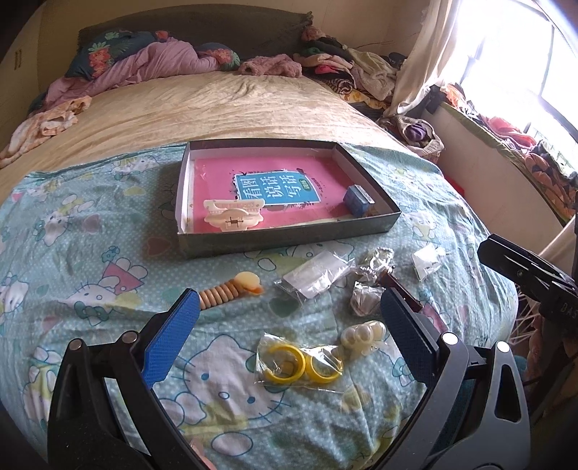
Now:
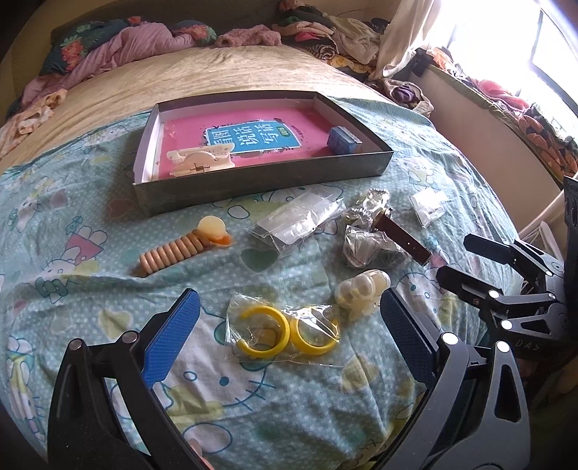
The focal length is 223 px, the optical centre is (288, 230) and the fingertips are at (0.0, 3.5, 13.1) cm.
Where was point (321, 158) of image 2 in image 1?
[338, 221]
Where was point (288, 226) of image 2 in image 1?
[309, 283]
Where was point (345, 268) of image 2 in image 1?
[351, 316]
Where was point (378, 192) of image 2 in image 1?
[384, 251]
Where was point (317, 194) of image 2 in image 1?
[333, 253]
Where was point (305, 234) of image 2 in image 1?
[322, 290]
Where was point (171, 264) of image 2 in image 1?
[211, 306]
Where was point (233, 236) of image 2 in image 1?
[263, 286]
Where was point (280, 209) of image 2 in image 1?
[303, 266]
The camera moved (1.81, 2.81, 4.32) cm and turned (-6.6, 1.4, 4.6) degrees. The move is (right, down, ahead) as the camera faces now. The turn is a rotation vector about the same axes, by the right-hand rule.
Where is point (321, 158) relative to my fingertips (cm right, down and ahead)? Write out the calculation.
Match in image 1: (338, 221)
Lens distortion: too large to triangulate
Estimated depth: about 21.3 cm
Right of the camera: about 3.3 cm
Down from the camera: about -7.2 cm
Offset = (right, down, depth) - fingertips = (3.3, -7.2, 21.3) - (0.0, 3.5, 13.1) = (3.3, -10.7, 8.2) cm
Between the fingers? no
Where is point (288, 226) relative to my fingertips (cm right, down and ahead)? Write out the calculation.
Match in image 1: (309, 283)
Lens distortion: small
With the camera's turn undone = (309, 283) rotated by (6.6, -1.4, -4.6) degrees = (306, 255)
Disparity in y = 255 - 226 = 29 px
Pixels from centre = 255 - 230 = 25 px
Depth = (focal length * move down - pixels from centre * move ahead) / disparity = (223 * 2.81 - 25 * 4.32) / 29 = (626.63 - 108) / 29 = 518.63 / 29 = 17.9 cm
Right of the camera = (x - centre x) * depth / focal length = (288 - 288) * 17.9 / 223 = 0.0 cm
Down from the camera = (y - centre y) * depth / focal length = (226 - 230) * 17.9 / 223 = -0.3 cm
Offset = (right, down, depth) - fingertips = (0.0, -0.3, 17.9) - (0.0, 3.5, 13.1) = (0.0, -3.8, 4.8) cm
Between the fingers? no
